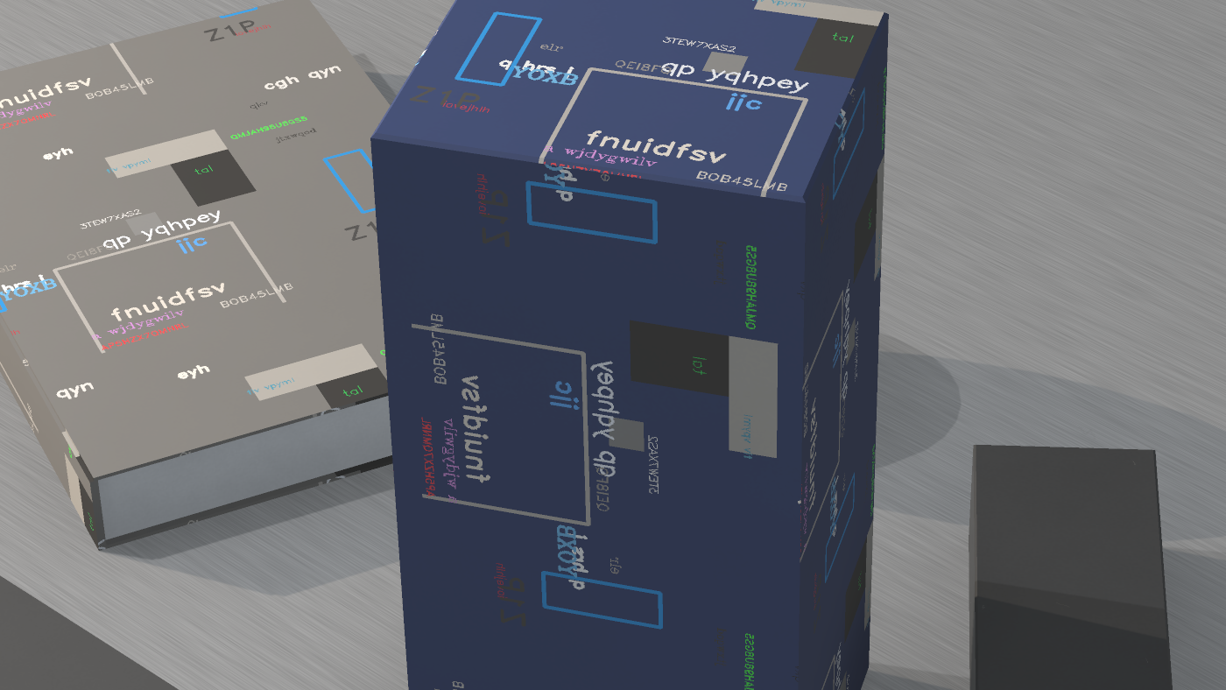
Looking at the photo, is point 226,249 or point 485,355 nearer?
point 485,355

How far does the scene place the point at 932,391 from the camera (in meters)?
0.94

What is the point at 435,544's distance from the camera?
77.4 cm

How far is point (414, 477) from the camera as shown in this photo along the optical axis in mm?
765

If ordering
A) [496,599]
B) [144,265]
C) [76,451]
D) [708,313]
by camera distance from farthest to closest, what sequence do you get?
[144,265]
[76,451]
[496,599]
[708,313]

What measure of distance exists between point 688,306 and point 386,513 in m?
0.20

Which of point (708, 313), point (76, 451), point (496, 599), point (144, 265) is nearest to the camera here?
point (708, 313)

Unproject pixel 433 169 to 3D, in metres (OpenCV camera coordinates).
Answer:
(-0.035, -0.034, 0.716)

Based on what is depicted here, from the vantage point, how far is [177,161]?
0.99 m

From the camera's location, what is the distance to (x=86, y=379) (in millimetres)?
911

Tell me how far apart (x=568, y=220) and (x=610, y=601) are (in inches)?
3.75

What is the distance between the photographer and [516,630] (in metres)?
0.78

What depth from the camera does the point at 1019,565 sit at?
2.749 feet

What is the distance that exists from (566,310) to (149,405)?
0.670ft

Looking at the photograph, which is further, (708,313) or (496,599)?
(496,599)

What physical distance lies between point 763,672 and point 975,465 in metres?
0.12

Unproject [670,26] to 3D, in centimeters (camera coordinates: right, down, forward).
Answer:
(1.1, -6.4, 74.5)

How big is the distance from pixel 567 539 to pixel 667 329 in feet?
0.20

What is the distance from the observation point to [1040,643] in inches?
32.15

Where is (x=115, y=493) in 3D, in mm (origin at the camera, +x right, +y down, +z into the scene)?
(-119, 35, 889)

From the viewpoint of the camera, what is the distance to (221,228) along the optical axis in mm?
962

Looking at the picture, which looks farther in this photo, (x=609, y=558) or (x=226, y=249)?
(x=226, y=249)

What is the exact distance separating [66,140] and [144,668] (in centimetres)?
19.2
